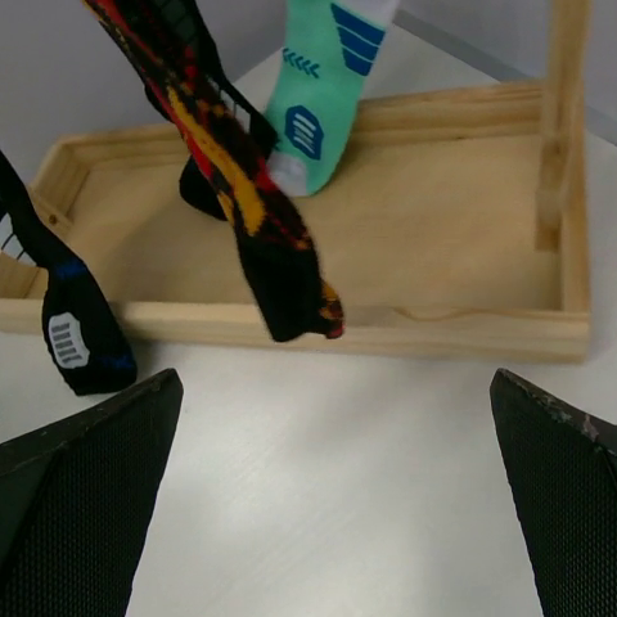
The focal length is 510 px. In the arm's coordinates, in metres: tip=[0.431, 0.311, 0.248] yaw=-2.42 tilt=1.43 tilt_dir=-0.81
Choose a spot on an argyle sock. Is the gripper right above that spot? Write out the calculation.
Argyle sock: at (334, 37)
Going straight down, the gripper lands at: (424, 513)
Offset right in the image ≈ -0.028 m
Offset up in the image ≈ 0.350 m
Image right, in the arm's axes = (cos(yaw), sin(yaw)) = (cos(-2.42), sin(-2.42)) = (-0.751, -0.661)
Image up, in the arm's axes = (-sin(yaw), cos(yaw)) = (0.661, -0.751)
Move = offset right × image right + offset up × image up = -0.028 × (-0.751, -0.661) + 0.350 × (0.661, -0.751) = (0.252, -0.244) m
New position = tip + move = (0.431, 0.311) + (0.252, -0.244) = (0.683, 0.067) m
Length of the move = √(0.252² + (-0.244)²) = 0.351 m
Lined up (within 0.02 m)? 0.351 ≥ 0.02, so no
